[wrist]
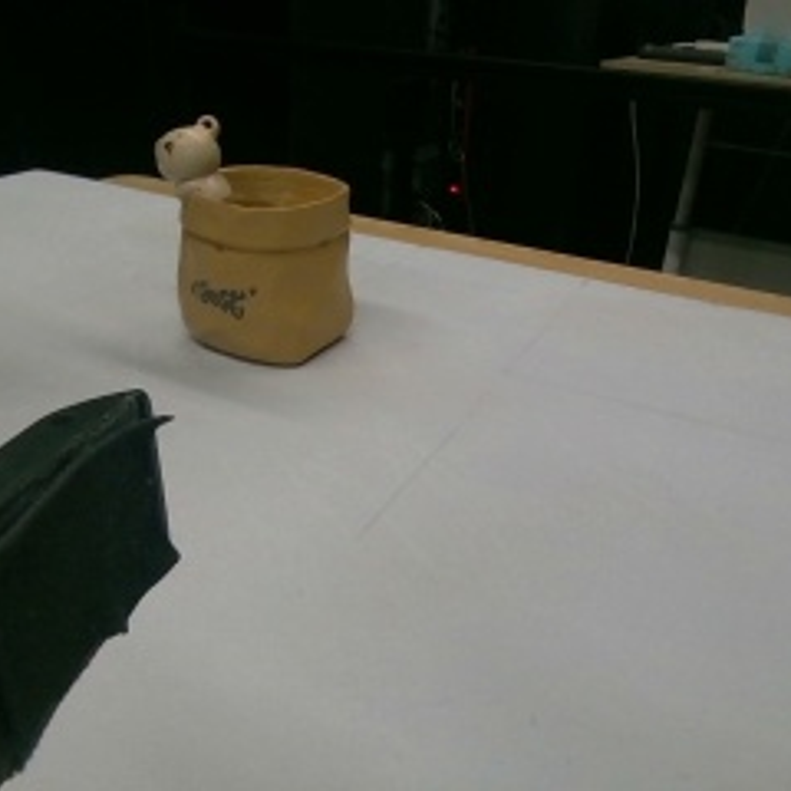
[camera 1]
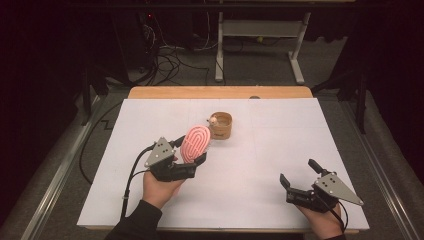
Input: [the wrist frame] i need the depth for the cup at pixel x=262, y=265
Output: 31.3 cm.
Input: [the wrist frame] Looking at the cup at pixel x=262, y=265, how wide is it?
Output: 7.8 cm.
